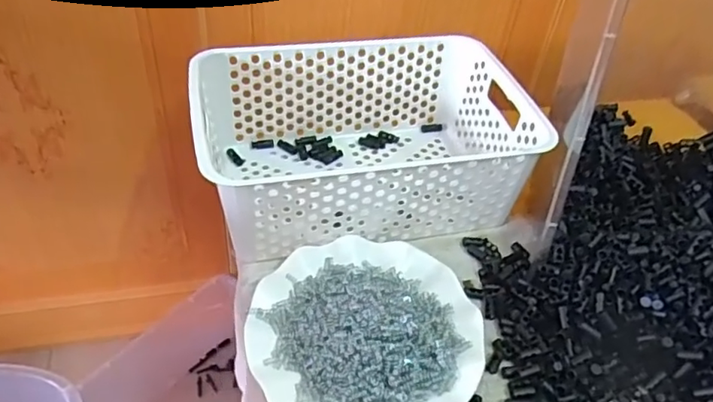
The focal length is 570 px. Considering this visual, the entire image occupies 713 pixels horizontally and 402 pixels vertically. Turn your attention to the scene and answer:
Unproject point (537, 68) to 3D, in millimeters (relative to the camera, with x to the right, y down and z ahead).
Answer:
(250, -183, 790)

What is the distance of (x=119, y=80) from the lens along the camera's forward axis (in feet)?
3.067

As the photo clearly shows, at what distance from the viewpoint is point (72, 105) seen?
34.89 inches

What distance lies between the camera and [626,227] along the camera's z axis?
513mm

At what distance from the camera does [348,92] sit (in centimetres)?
62.9

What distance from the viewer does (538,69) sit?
79.2cm

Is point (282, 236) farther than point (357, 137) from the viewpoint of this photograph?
No

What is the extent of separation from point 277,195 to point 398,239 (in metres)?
0.137

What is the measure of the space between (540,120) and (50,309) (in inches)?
30.92

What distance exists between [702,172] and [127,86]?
2.700 feet

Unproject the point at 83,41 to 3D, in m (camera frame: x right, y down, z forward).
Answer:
(-0.421, -0.245, 0.878)

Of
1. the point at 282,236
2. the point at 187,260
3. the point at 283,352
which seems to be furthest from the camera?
the point at 187,260

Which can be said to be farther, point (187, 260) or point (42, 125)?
point (187, 260)

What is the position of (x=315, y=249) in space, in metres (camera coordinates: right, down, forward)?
(-0.036, 0.043, 0.504)

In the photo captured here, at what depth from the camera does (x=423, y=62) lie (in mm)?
629

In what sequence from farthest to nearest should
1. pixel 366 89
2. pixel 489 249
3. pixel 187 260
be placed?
pixel 187 260 > pixel 366 89 > pixel 489 249

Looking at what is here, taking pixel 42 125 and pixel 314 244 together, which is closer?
pixel 314 244

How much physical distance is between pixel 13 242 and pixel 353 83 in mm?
555

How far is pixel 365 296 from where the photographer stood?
43.8 centimetres

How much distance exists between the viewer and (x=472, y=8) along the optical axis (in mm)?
711

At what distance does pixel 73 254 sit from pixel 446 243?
589mm

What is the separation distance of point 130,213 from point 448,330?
1.840ft

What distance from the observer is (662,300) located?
1.524ft
